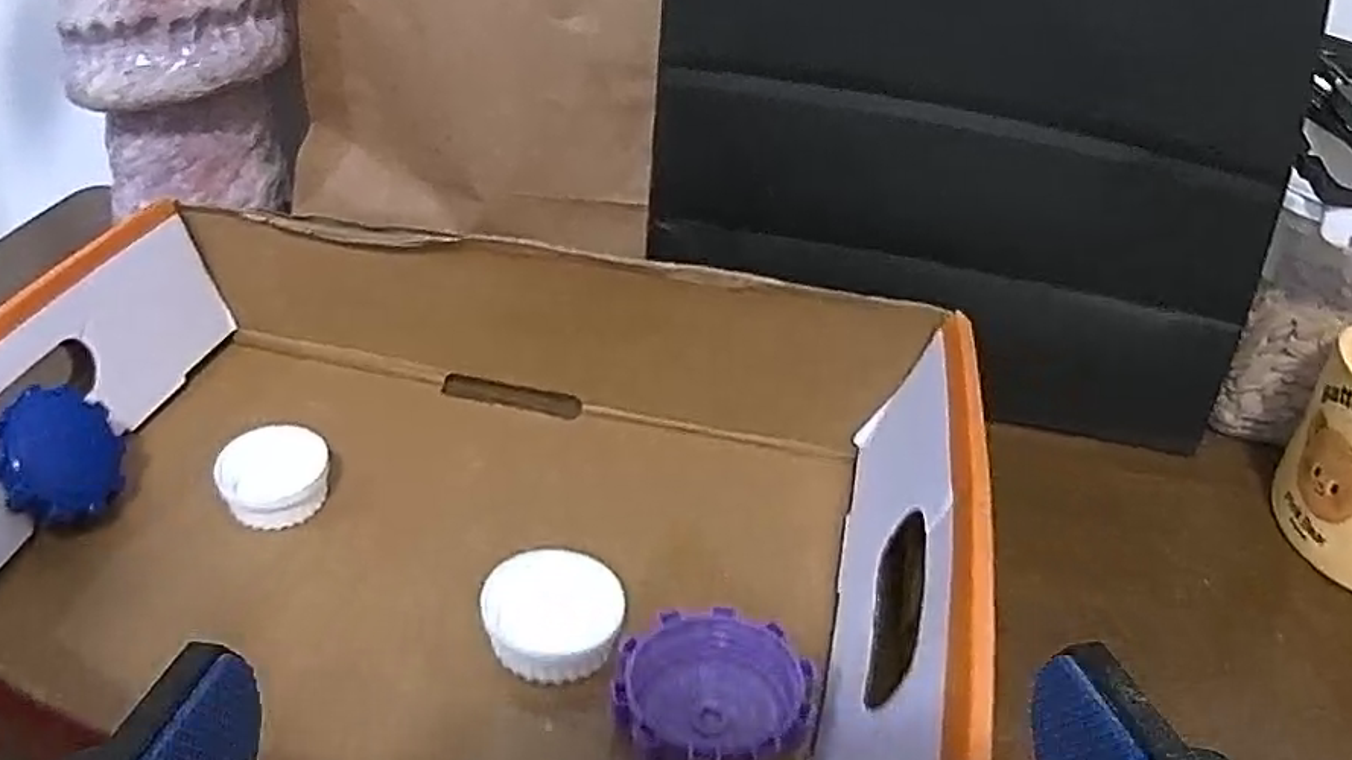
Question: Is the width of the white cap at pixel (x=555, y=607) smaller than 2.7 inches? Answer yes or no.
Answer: Yes.

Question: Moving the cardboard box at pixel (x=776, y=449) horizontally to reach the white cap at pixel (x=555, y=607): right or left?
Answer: Left.

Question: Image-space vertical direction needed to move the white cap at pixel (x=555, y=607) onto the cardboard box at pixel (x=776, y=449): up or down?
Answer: Up.

